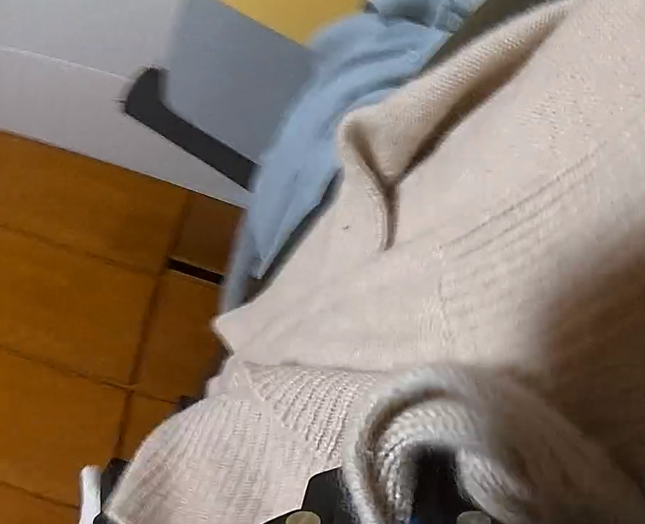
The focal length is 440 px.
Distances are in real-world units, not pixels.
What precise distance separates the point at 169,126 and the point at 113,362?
69.5cm

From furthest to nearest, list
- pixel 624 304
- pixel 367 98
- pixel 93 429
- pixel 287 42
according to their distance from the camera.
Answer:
pixel 93 429
pixel 287 42
pixel 367 98
pixel 624 304

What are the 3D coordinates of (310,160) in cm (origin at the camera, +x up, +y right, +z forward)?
(16.8, -2.3, 72.6)

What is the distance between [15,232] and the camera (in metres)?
1.233

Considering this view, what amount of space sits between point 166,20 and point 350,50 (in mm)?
703

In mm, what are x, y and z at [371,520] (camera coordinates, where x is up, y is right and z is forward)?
(-50, 8, 76)

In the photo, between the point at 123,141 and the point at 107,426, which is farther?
the point at 123,141

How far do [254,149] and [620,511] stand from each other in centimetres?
111.4

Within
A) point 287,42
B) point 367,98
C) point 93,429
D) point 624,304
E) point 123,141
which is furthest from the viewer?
point 123,141

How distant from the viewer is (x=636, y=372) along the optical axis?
0.257 feet

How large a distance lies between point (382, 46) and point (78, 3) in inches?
39.40

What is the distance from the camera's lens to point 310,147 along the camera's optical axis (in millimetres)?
727

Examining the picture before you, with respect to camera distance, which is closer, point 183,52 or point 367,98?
point 367,98

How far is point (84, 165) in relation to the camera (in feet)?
4.852

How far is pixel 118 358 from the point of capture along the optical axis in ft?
3.944

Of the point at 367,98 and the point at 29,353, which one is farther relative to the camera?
the point at 29,353

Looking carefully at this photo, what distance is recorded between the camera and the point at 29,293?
116.4 cm

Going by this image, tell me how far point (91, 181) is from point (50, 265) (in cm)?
36.8

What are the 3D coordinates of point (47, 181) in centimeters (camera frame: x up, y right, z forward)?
(31.8, -101.4, 137.6)

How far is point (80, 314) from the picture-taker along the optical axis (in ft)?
3.985

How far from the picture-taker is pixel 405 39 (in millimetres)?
609

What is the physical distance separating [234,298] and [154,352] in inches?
19.85

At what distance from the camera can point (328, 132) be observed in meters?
0.681
